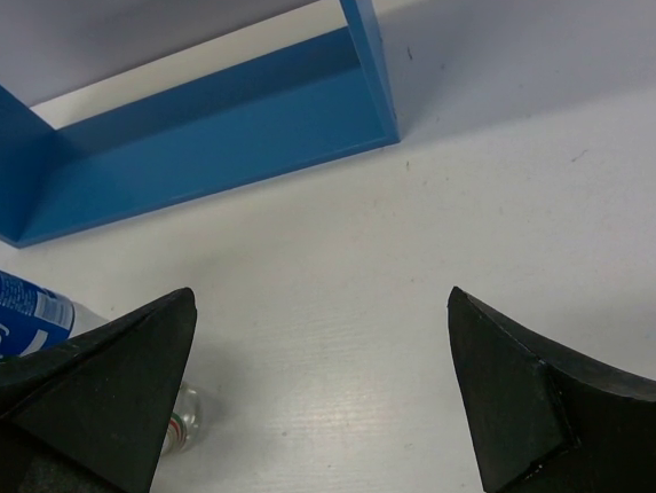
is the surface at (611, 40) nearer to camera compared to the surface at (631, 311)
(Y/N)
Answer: N.
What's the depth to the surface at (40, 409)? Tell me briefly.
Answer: Close to 2.9 inches.
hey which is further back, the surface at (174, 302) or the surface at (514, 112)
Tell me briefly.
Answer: The more distant is the surface at (514, 112).
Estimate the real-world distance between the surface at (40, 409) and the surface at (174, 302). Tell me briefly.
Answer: Best guess: 2.3 inches.
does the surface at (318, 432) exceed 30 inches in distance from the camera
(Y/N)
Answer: N.
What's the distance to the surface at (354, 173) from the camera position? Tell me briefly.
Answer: Around 18.0 inches.
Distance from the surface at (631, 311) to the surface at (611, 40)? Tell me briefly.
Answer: roughly 11.0 inches
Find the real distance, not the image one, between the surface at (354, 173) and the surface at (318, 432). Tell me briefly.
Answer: Looks like 9.7 inches.
